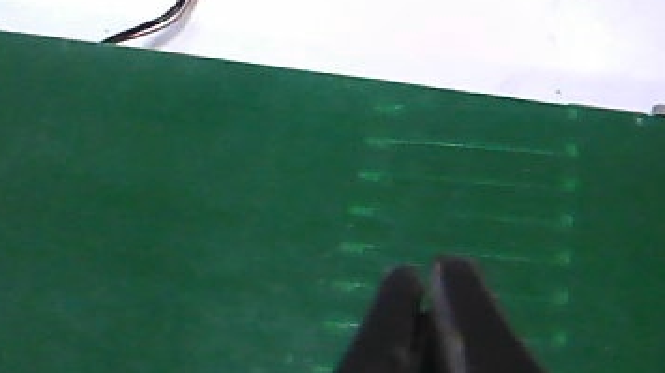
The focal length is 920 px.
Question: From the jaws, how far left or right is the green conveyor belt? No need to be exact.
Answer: left: 11 cm

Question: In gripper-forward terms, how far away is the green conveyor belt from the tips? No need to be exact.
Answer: about 19 cm

